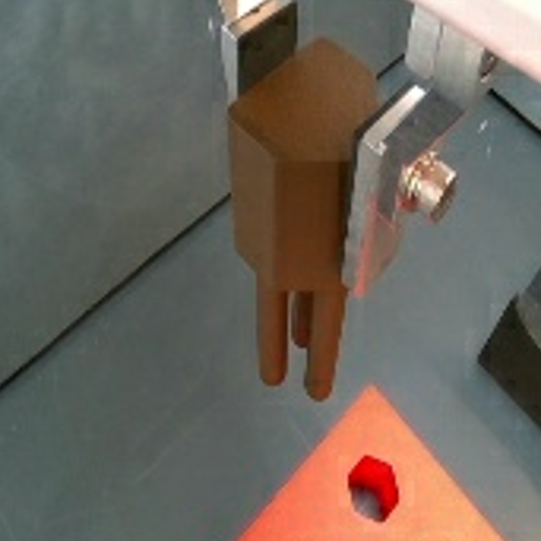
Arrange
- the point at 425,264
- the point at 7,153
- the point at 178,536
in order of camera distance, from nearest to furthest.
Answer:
the point at 178,536 → the point at 7,153 → the point at 425,264

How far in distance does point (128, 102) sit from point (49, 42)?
0.069m

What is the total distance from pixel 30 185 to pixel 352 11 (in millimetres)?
356

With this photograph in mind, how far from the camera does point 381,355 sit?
427 millimetres

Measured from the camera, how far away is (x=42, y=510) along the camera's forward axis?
1.190 ft

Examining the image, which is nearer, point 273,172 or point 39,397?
point 273,172

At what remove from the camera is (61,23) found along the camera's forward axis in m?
0.409

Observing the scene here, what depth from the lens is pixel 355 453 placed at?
1.103 feet

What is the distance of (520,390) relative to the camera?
0.399 metres

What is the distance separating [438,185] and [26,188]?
1.227 ft

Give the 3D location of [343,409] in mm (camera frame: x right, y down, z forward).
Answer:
(60, 86, 403)

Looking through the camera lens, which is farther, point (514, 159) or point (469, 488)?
point (514, 159)

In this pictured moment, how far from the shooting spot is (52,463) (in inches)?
14.91

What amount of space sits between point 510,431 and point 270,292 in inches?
12.31

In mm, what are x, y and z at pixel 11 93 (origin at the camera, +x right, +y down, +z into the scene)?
(-202, -103, 393)

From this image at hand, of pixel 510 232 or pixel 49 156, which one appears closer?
pixel 49 156

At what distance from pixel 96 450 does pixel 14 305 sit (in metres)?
0.113

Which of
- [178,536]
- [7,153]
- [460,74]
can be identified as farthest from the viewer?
[7,153]

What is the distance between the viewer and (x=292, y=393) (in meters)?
0.408

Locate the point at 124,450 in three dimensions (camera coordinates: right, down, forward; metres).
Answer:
(-0.114, 0.106, 0.385)

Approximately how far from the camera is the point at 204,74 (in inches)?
18.55

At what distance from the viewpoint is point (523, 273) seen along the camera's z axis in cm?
46.8

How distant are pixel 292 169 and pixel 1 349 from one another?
0.357 m
